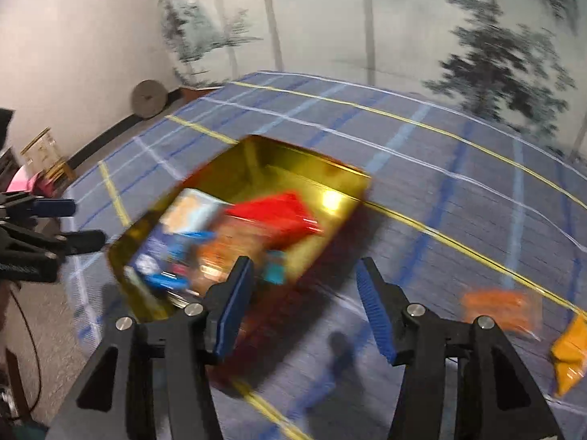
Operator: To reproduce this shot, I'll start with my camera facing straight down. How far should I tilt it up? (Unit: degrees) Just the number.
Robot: 41
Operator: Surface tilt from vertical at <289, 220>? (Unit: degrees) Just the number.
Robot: 70
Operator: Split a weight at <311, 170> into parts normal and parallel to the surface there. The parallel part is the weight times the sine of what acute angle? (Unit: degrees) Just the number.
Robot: 90
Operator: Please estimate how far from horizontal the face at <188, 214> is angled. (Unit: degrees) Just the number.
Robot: 13
